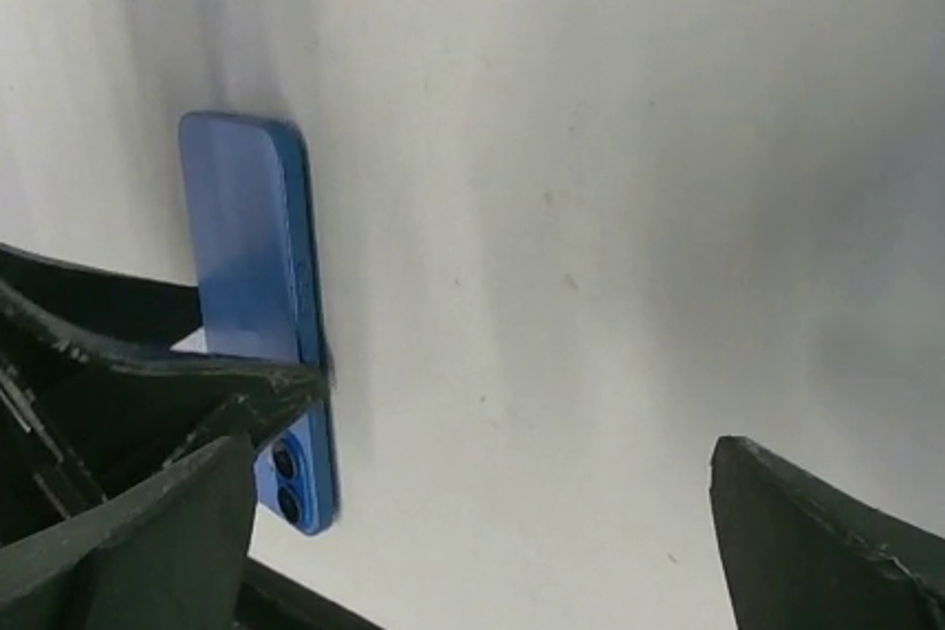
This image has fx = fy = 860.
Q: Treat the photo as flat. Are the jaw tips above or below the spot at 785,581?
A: above
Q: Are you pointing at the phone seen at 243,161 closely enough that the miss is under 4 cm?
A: no
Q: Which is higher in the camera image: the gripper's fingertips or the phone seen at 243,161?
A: the phone seen at 243,161
